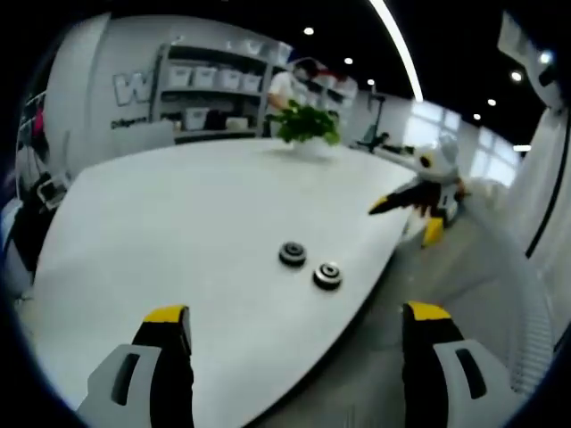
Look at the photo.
**Question:** Which is farther away in this picture, the spot at (241,142) or the spot at (210,289)? Answer in JSON.
**Answer:** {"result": "spot at (241,142)"}

**Question:** Which is farther away in this picture, the spot at (156,301) or the spot at (286,160)? Answer in JSON.
**Answer:** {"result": "spot at (286,160)"}

**Question:** Which is farther away in this picture, the spot at (388,103) or the spot at (246,147)? Answer in JSON.
**Answer:** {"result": "spot at (388,103)"}

**Question:** For this image, determine the depth of the spot at (177,208). In cm, please. Roughly is fine. Answer in JSON.
**Answer:** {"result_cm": 37}

**Question:** dist the spot at (156,301) to the spot at (286,160) in cm? Roughly is fine. Answer in JSON.
**Answer:** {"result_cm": 80}

**Question:** Compute the norm of the vector from the spot at (388,103) to the spot at (177,208). In cm, please. Roughly is fine. Answer in JSON.
**Answer:** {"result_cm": 560}

